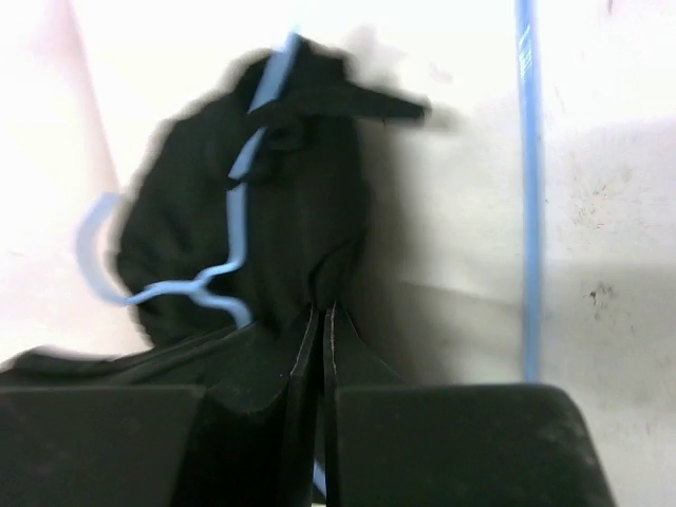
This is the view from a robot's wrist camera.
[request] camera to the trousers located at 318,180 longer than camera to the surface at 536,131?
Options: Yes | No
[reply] Yes
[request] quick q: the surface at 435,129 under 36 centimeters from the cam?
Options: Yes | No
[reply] Yes
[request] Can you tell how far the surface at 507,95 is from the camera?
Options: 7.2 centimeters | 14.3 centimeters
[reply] 14.3 centimeters
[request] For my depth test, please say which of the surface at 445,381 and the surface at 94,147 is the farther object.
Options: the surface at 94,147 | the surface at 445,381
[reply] the surface at 94,147
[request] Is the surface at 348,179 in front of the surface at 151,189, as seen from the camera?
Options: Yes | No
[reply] Yes
